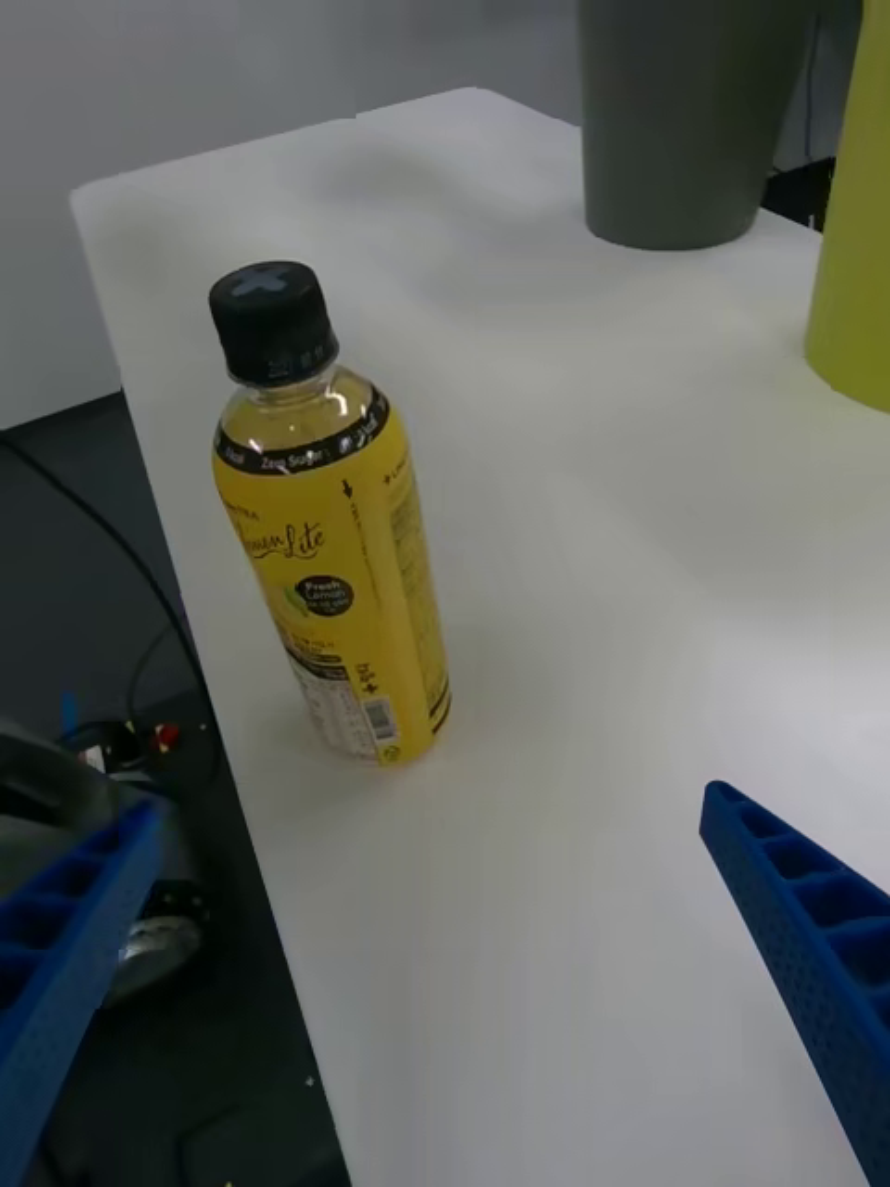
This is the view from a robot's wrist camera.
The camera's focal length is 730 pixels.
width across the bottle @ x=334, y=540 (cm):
6.0
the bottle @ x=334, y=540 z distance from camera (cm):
22.2
